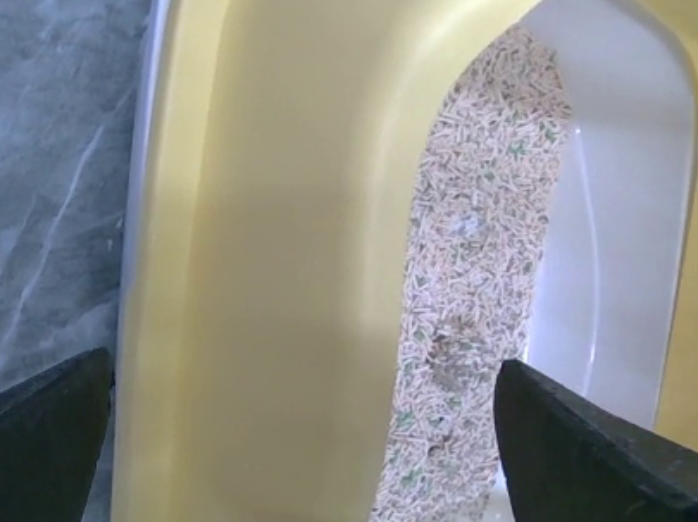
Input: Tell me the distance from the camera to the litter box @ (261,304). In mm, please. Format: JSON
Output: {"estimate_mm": 162}
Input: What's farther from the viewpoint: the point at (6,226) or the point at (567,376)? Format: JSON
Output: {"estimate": "point at (567,376)"}
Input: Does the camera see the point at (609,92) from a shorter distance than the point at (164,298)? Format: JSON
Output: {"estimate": false}
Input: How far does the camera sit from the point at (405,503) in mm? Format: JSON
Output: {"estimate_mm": 358}
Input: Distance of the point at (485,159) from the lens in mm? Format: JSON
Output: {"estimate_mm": 358}
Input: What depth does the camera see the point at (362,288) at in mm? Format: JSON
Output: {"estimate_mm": 144}
